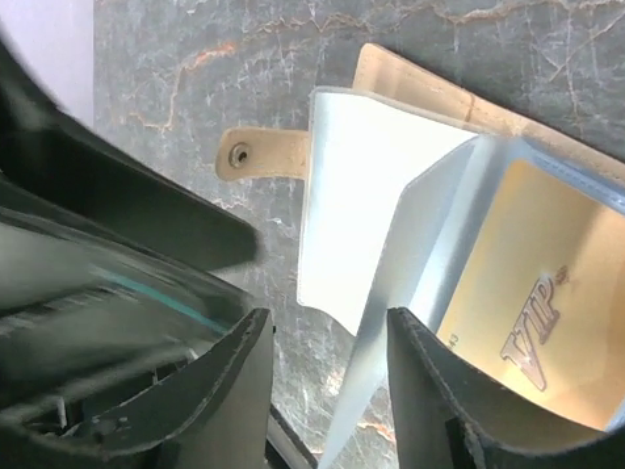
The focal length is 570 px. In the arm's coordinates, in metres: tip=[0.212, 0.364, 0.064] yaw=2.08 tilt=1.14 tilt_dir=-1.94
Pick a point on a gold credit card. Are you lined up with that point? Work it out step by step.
Gold credit card: at (579, 285)
Spot straight below the gripper: (460, 298)
Gap right in the image ≈ 0.040 m
Gap up in the image ≈ 0.008 m
Image right, in the arm's axes = (cos(yaw), sin(yaw)) = (cos(2.08), sin(2.08)) = (-0.487, 0.873)
Image up, in the arm's axes = (-sin(yaw), cos(yaw)) = (-0.873, -0.487)
Move = gap right × image right + gap up × image up = 0.040 × (-0.487, 0.873) + 0.008 × (-0.873, -0.487) = (-0.026, 0.031) m
Target = tip + move = (0.212, 0.364) + (-0.026, 0.031) = (0.186, 0.395) m
Distance to move = √((-0.026)² + 0.031²) = 0.040 m
Lined up (within 0.02 m)? 0.040 ≥ 0.02, so no
